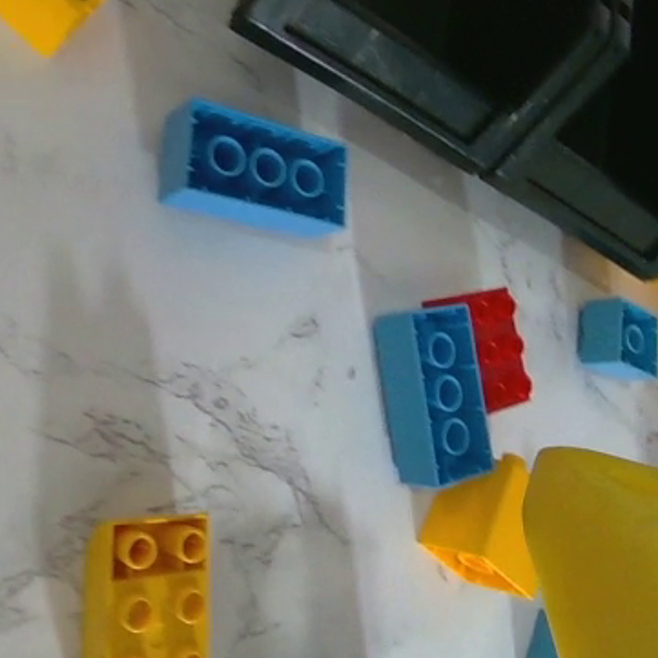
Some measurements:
(1) After a vertical cut through the gripper's center, which piece, right or left, should I keep to hold on to the red lego at (493, 308)?
Solution: right
(2) Which side of the blue oblong lego at (248, 170) is the inner side, facing the red lego at (493, 308), in the image, left or right?
Solution: right
(3) To correct an aim that landed on the yellow cube at (472, 531) when the blue oblong lego at (248, 170) was the target, which way in the image should it move, right or left?
Solution: left
(4) Ranked by vertical place in the image, with rank 1 nearest the top edge, which of the yellow cube at (472, 531) or the blue oblong lego at (248, 170) has the lower-numbered rank?
Solution: the blue oblong lego
